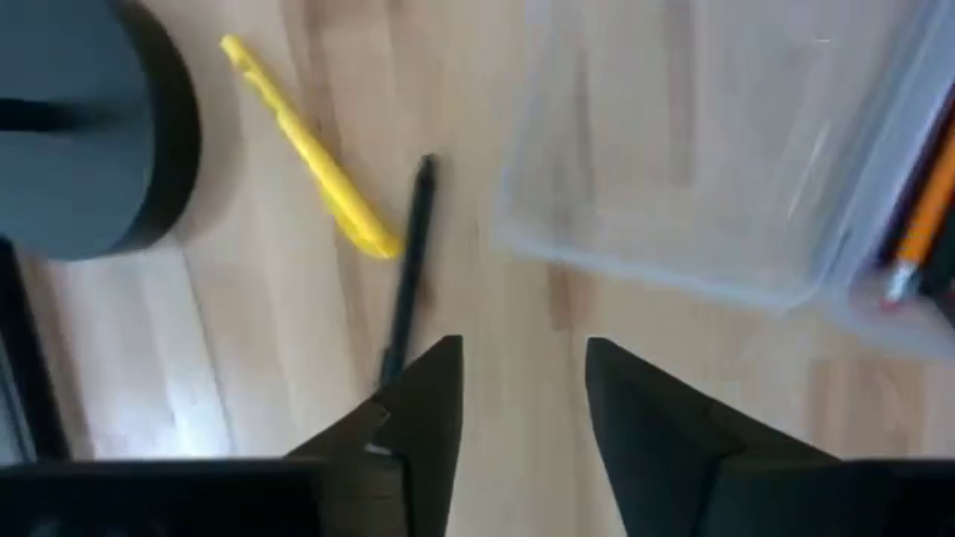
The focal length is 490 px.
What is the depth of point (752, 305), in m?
0.213
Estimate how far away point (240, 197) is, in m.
0.266
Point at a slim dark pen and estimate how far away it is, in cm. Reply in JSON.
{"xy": [423, 199], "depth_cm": 23.4}
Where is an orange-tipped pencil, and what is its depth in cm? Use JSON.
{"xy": [927, 217], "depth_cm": 18.8}
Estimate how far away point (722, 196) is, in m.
0.208
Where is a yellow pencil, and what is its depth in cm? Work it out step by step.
Pixel: (355, 218)
Opposite edges: (221, 46), (388, 257)
Apparent size = √((388 − 221)² + (257 − 46)²) = 269 px
Actual size ≈ 14.3 cm
Depth = focal length × actual size / apparent size = 490 × 14.3 / 269 = 26.0 cm
